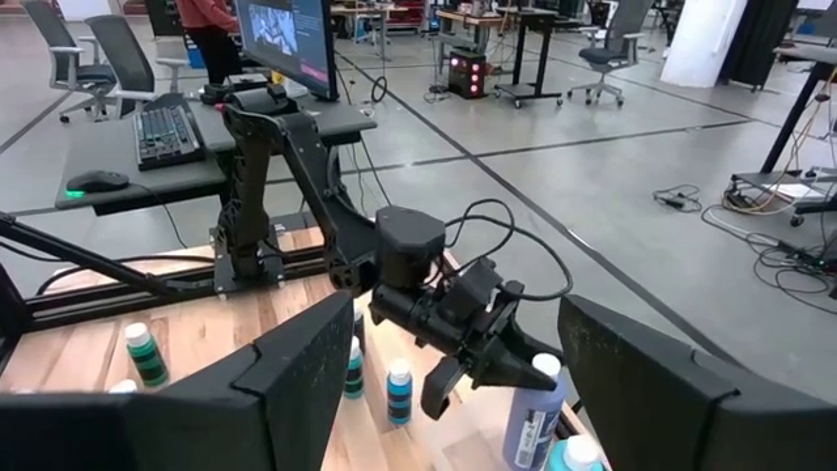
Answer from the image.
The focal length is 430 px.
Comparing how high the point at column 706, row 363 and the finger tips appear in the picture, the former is lower.
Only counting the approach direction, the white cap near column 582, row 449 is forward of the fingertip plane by 200 mm.
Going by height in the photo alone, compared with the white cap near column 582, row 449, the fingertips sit higher.
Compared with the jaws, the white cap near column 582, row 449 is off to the right.
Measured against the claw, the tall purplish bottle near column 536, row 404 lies right.
